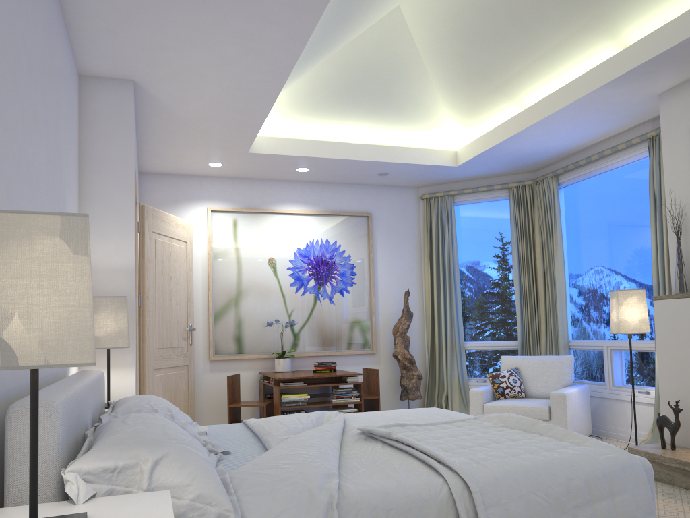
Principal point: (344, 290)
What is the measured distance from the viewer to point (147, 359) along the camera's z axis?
4664mm

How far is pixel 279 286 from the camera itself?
5895 millimetres

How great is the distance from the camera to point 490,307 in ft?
20.2

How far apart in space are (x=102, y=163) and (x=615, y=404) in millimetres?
4297

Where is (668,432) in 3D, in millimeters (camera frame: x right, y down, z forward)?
(2099, 919, 3877)

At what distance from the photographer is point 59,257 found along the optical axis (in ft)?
3.44

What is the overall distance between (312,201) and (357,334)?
1436mm

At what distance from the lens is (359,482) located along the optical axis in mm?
1765

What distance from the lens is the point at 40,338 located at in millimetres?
1021

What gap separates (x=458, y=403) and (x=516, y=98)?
9.82 feet

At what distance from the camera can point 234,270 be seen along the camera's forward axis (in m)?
5.77

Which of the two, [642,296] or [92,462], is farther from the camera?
[642,296]

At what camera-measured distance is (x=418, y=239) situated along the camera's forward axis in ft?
21.1

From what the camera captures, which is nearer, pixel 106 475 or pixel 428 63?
pixel 106 475

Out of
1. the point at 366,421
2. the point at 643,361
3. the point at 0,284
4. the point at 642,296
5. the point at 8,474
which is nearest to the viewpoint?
the point at 0,284

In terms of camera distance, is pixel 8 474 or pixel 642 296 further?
pixel 642 296

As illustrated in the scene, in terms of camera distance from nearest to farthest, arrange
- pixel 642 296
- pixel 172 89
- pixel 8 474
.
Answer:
pixel 8 474, pixel 172 89, pixel 642 296

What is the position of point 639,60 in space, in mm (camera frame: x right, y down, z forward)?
(1766, -1381, 3574)

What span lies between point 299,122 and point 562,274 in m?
2.78

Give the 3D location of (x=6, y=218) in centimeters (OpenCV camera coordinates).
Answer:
(-58, -12, 102)

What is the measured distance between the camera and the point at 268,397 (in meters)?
5.58

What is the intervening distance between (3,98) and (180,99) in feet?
7.82

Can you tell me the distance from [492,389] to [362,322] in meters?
1.60
